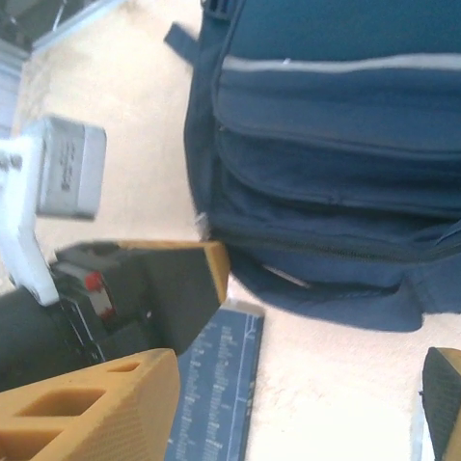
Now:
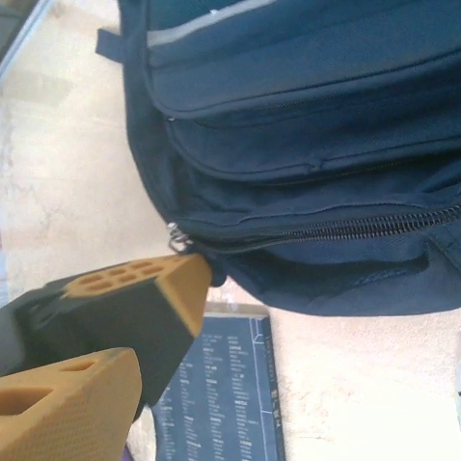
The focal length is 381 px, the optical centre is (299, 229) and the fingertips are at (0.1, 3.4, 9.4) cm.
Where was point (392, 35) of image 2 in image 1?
[417, 126]
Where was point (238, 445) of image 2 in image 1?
[206, 425]
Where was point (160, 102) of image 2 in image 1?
[219, 113]
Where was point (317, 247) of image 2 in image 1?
[319, 261]
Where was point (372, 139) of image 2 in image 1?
[382, 193]
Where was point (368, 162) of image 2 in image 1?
[375, 208]
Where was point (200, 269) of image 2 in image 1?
[225, 254]
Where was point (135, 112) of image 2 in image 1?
[195, 114]
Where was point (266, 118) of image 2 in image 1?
[304, 153]
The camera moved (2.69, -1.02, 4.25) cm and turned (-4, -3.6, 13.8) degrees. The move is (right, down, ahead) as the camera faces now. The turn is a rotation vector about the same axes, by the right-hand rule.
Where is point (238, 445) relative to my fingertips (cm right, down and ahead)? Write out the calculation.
Match in image 1: (206, 425)
Lens distortion: small
Corrected for the turn = (206, 425) rotated by (4, 3.6, -13.8) degrees = (277, 404)
Disparity in y = 404 - 445 = -41 px
Pixels from centre = 404 - 229 = 175 px
Depth = (focal length · move down - pixels from centre · move ahead) / disparity = (381 · (-1.02) - 175 · 4.25) / (-41) = (-388.62 - 743.75) / (-41) = -1132.37 / (-41) = 27.6 cm
Right of the camera ≈ -4.5 cm
Down from the camera ≈ 15.8 cm
Offset = (right, down, depth) - fingertips = (-4.5, 15.8, 27.6) - (0.1, 3.4, 9.4) = (-4.6, 12.4, 18.2) cm
Is that point where the fingertips would close? no
